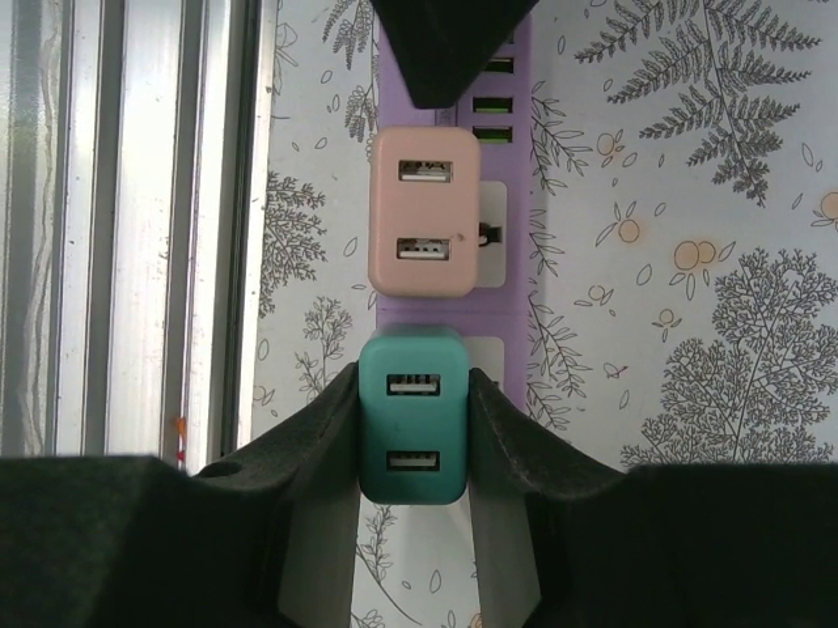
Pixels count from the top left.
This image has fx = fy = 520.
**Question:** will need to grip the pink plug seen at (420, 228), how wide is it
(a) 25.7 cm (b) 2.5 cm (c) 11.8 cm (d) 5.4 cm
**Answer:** (b) 2.5 cm

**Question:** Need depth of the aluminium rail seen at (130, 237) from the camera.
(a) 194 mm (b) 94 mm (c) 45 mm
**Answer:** (a) 194 mm

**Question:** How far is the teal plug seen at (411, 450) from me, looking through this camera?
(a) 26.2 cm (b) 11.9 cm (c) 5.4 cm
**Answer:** (b) 11.9 cm

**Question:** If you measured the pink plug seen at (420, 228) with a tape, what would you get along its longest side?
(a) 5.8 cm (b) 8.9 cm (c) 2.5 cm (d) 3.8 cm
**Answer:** (d) 3.8 cm

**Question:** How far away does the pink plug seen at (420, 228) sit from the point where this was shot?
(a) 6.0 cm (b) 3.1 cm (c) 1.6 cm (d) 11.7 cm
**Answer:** (d) 11.7 cm

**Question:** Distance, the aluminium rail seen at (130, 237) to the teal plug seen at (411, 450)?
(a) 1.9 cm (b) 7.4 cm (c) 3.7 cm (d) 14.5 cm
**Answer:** (d) 14.5 cm

